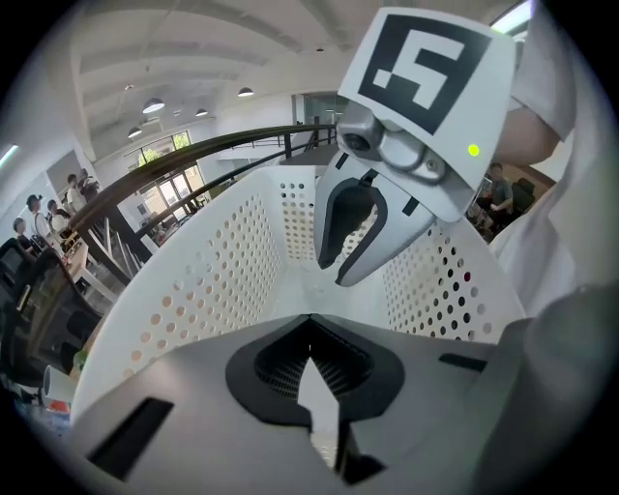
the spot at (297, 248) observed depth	30.1 centimeters
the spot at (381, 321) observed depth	22.8 centimeters
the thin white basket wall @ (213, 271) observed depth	13.2 centimeters
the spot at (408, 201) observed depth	7.9 centimeters
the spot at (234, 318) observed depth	16.5 centimeters
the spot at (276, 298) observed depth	28.4 centimeters
